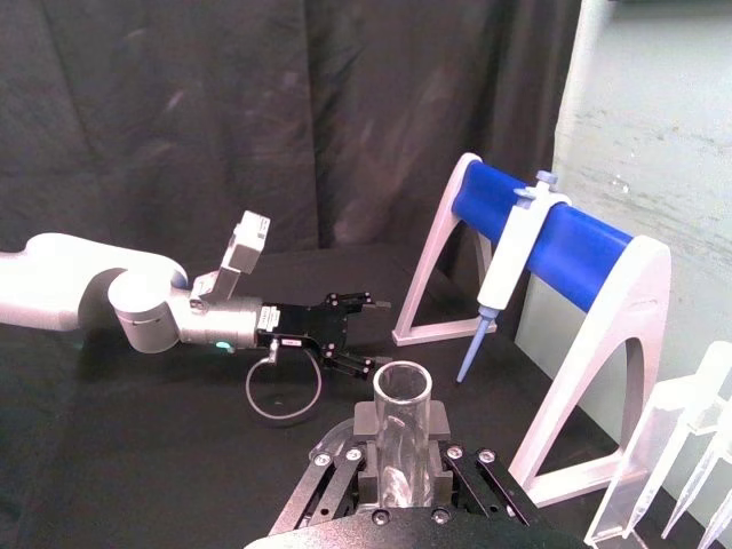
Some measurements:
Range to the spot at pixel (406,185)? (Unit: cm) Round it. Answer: 92
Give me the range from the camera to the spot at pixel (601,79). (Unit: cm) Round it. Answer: 80
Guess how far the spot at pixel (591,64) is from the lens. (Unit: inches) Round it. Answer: 32
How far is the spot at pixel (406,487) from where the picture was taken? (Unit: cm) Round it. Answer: 14
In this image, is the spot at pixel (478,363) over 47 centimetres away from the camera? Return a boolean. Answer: true
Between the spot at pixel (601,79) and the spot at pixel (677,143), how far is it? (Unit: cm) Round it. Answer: 20
